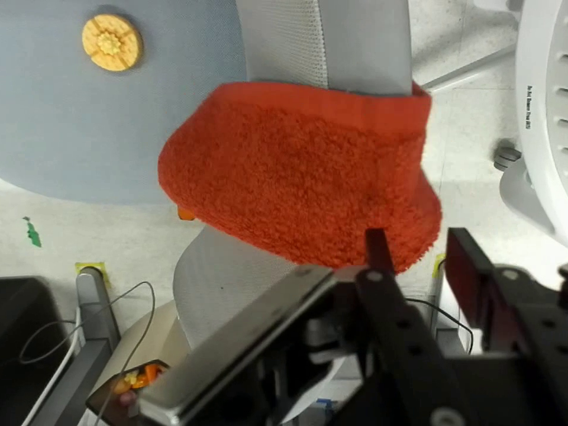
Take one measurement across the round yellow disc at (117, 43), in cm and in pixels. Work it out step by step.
Real size ≈ 8.1 cm
Opposite edges: (82, 43), (142, 43)
Apparent size = 142 − 82 = 60 px
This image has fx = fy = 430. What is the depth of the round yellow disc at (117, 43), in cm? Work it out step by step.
Depth = focal length × real size ÷ apparent size = 430 × 8.1 ÷ 60 = 58.0 cm
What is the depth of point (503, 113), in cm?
113.8
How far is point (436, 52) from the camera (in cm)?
107.5
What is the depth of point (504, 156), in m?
1.15
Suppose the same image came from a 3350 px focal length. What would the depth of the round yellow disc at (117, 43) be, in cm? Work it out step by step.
Depth = focal length × real size ÷ apparent size = 3350 × 8.1 ÷ 60 = 452.2 cm
